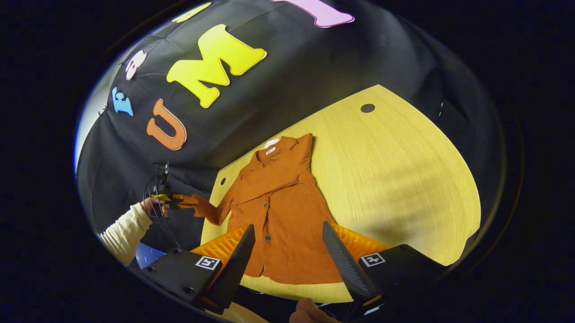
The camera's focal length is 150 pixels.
How far do you reckon the spot at pixel [399, 120] is from the spot at pixel [350, 184]? Use inches. Round it. Spell it out.
Answer: Eleven inches
Which of the spot at pixel [312, 127] and the spot at pixel [350, 184] is at the greater distance from the camera?
Answer: The spot at pixel [312, 127]
What's the distance from my viewpoint to the spot at pixel [173, 138]? Use inches. Round it. Spell it out.
Answer: Twenty-four inches
I'd like the distance from the camera to the spot at pixel [207, 222]. Use inches. Round it. Spell it out.
Answer: Twenty-eight inches
How far back from the lens is the spot at pixel [167, 154]? Use inches. Round it. Spell it out.
Answer: Twenty-eight inches
Which is the closer of the two, the spot at pixel [399, 120] or the spot at pixel [305, 262]?
Answer: The spot at pixel [305, 262]
